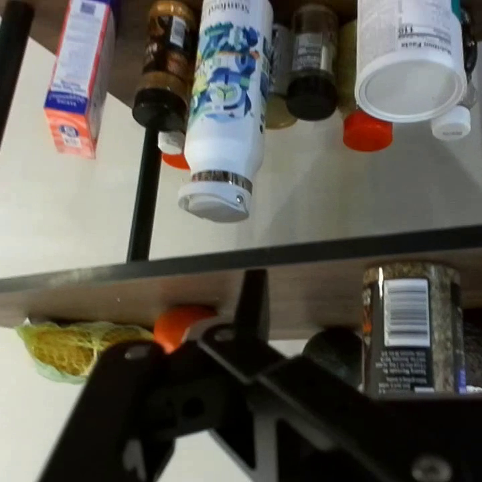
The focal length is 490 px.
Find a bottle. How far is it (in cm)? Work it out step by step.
Location: (231, 74)
Endpoints: (190, 104), (263, 113)
Apparent size = √((263 - 190)² + (113 - 104)²) = 74 px
Physical size ≈ 7.0 cm
Distance = focal length × physical size / apparent size = 490 × 7.0 / 74 = 46.4 cm
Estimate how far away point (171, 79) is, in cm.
52.3
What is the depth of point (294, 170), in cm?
78.0
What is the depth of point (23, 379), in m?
0.866
